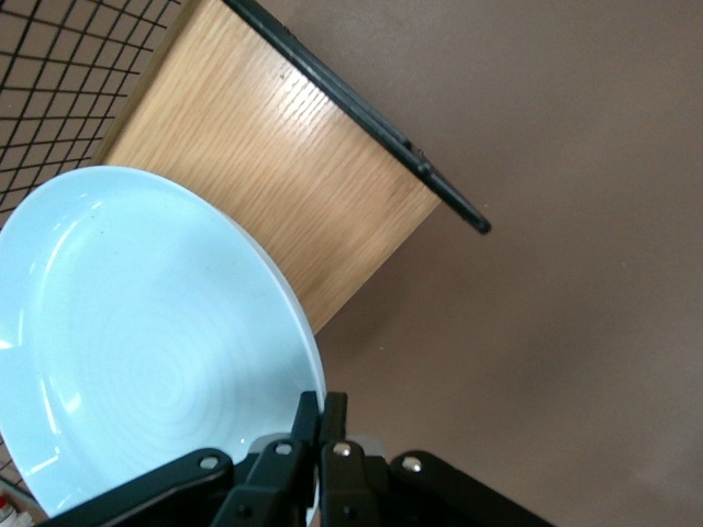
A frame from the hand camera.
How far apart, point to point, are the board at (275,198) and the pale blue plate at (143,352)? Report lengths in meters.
0.099 meters
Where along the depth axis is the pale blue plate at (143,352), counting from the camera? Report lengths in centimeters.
20.0 centimeters
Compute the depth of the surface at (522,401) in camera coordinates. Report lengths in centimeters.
43.4 centimeters
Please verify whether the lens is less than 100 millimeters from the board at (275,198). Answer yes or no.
no
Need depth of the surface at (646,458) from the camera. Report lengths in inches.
17.6 inches
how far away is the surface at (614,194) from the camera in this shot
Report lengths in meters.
0.361 meters
